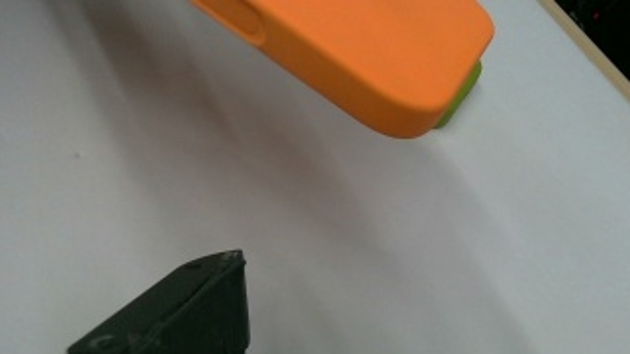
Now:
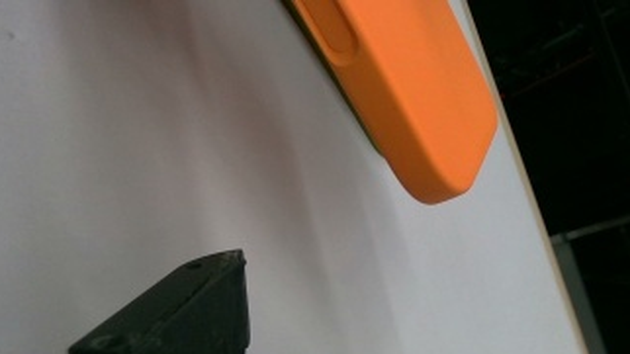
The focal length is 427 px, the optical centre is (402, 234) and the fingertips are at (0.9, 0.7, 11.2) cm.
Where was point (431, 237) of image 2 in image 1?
[499, 174]
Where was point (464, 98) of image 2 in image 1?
[428, 18]
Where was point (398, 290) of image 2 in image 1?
[479, 243]
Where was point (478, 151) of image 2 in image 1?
[461, 62]
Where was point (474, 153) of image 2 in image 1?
[453, 66]
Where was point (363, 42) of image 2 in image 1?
[264, 11]
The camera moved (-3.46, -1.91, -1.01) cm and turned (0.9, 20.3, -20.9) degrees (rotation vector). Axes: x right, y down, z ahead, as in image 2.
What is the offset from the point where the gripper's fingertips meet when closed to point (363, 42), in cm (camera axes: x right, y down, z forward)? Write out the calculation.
In image 1: (264, 11)
Lens distortion: small
Corrected for the turn = (264, 11) rotated by (-0.9, -20.3, 20.9) degrees = (185, -85)
Disparity in x = 185 - 363 = -178 px
Pixels from centre = 185 - 402 = -217 px
Depth = (focal length × move right - pixels from centre × move ahead) / disparity = (427 × (-3.46) - (-217) × (-1.01)) / (-178) = (-1477.42 - 219.17) / (-178) = -1696.59 / (-178) = 9.5 cm
Right of the camera = (x - centre x) × depth / focal length = (363 - 402) × 9.5 / 427 = -0.9 cm
Down from the camera = (y - centre y) × depth / focal length = (42 - 234) × 9.5 / 427 = -4.3 cm
Offset = (right, down, depth) - fingertips = (-0.9, -4.3, 9.5) - (0.9, 0.7, 11.2) = (-1.8, -5.0, -1.7) cm
Would the fingertips close on that exact spot? no
